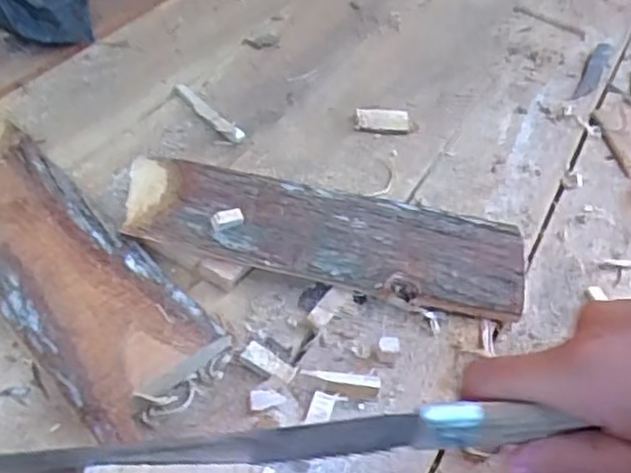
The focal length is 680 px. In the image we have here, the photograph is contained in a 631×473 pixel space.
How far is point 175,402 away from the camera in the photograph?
35.6 cm

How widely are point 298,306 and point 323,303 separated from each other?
0.015m

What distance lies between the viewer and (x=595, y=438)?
23.0cm

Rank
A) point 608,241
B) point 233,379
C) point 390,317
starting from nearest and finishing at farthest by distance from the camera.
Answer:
point 233,379 → point 390,317 → point 608,241

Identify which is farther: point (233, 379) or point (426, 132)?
point (426, 132)

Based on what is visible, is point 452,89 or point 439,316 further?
point 452,89

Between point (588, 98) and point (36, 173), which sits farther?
point (588, 98)

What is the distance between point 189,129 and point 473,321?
0.868ft

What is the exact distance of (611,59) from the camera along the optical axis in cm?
62.0

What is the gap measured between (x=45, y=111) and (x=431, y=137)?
0.296 metres

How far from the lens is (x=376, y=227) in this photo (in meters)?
0.421

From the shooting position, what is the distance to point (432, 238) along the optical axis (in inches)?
16.59

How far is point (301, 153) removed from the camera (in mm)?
503

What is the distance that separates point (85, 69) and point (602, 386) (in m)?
0.488

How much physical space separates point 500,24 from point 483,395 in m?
0.512

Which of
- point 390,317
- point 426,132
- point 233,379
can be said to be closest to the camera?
point 233,379

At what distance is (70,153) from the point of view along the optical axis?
49.0cm

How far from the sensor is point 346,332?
1.303 feet

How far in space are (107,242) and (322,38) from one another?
1.117 feet

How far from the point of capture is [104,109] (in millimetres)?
532

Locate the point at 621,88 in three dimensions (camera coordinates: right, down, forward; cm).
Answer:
(27.3, -13.2, 60.1)

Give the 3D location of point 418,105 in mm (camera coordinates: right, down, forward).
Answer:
(85, -109, 562)

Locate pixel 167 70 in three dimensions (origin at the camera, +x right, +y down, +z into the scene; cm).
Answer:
(-12.4, -13.9, 57.3)
